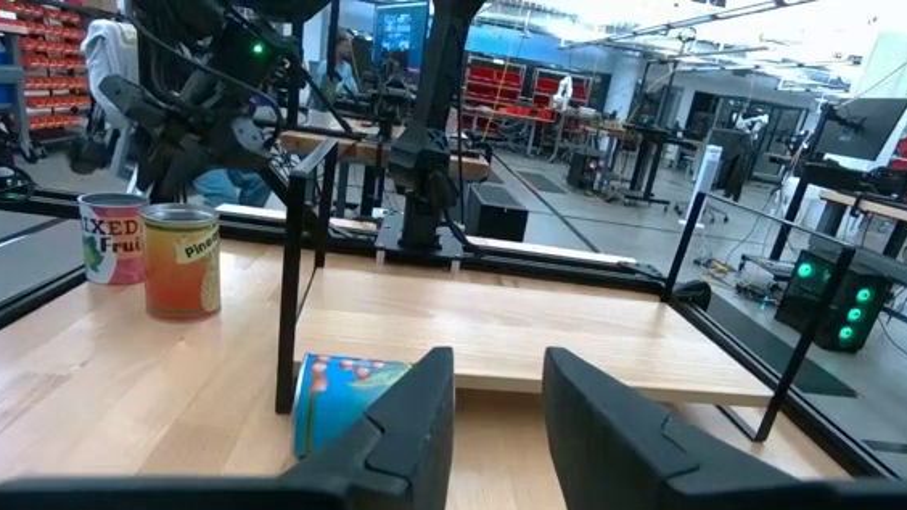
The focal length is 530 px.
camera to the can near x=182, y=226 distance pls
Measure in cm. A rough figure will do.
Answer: 46
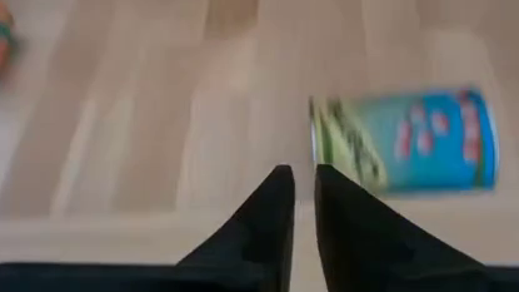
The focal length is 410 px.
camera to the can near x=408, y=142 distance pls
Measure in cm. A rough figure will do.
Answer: 22
